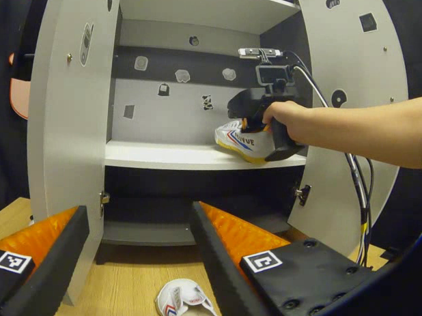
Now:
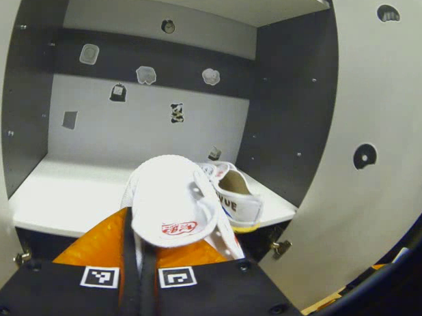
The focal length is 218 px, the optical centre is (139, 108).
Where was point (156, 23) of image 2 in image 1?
[185, 39]
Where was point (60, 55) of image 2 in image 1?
[120, 65]
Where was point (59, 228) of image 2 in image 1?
[138, 160]
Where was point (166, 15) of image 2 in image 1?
[192, 33]
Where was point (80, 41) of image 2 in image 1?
[133, 55]
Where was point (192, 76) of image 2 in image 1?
[216, 75]
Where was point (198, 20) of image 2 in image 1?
[214, 34]
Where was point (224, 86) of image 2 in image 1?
[239, 80]
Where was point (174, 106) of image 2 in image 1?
[205, 97]
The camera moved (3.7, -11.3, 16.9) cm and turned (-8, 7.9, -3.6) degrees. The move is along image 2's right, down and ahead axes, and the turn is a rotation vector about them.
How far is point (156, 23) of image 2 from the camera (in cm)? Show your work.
Match in image 1: (185, 39)
Lens distortion: too large to triangulate
Depth ~ 44.1 cm
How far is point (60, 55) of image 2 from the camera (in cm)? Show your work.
Match in image 1: (120, 65)
Lens distortion: too large to triangulate
Depth ~ 43.4 cm
